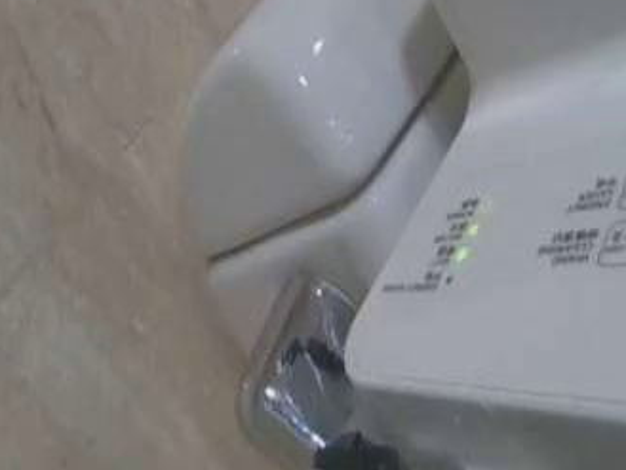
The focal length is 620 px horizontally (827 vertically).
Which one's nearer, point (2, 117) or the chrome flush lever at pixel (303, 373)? the chrome flush lever at pixel (303, 373)
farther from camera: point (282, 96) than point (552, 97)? yes
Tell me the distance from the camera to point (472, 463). 14.7 cm
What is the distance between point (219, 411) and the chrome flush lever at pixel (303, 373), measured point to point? 15.0 cm
